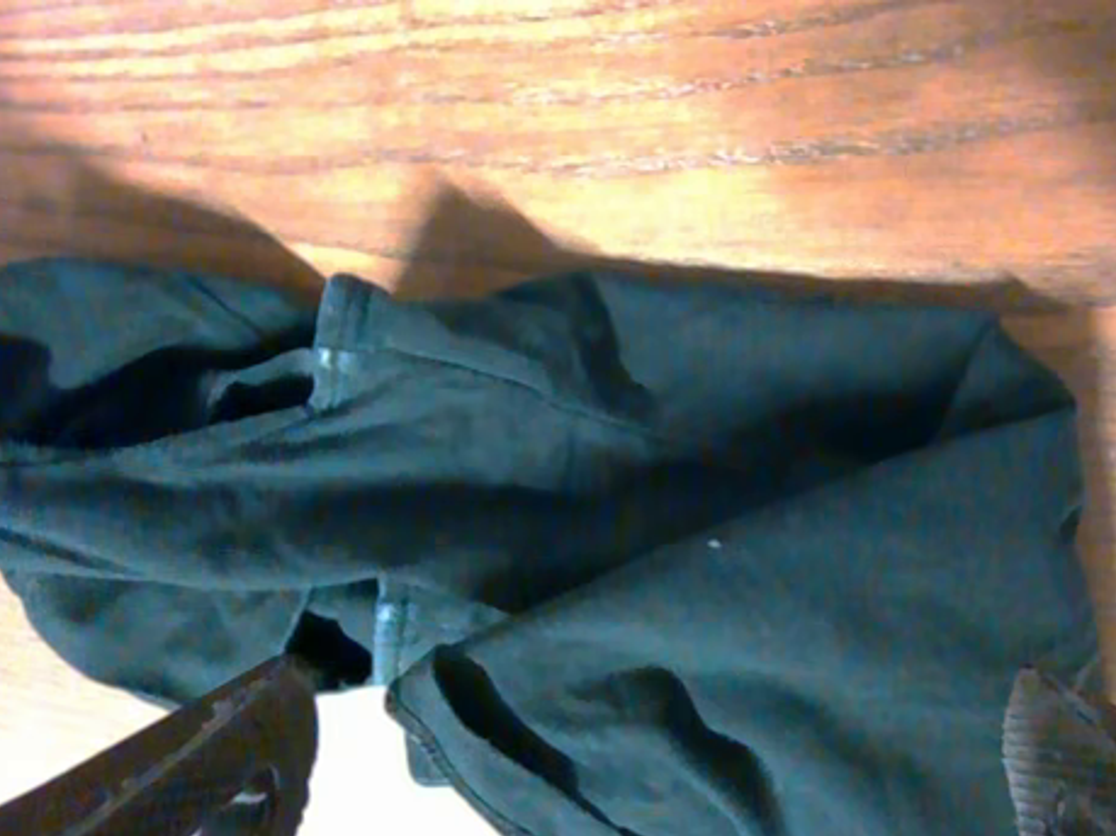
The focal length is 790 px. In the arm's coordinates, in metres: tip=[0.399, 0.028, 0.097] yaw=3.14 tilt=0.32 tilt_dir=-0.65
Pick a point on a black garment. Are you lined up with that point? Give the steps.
Black garment: pixel (660, 513)
Where the gripper would land: (767, 491)
Gap right in the image ≈ -0.024 m
Gap up in the image ≈ -0.006 m
Image right, in the arm's axes = (cos(yaw), sin(yaw)) = (cos(3.14), sin(3.14)) = (-1.000, 0.002)
Image up, in the arm's axes = (-sin(yaw), cos(yaw)) = (-0.002, -1.000)
Move = gap right * image right + gap up * image up = -0.024 * (-1.000, 0.002) + (-0.006) * (-0.002, -1.000) = (0.024, 0.006) m
New position = tip + move = (0.399, 0.028) + (0.024, 0.006) = (0.423, 0.034) m
Distance to move = sqrt(0.024^2 + 0.006^2) = 0.025 m
Lined up (within 0.02 m)? 0.025 >= 0.02, so no
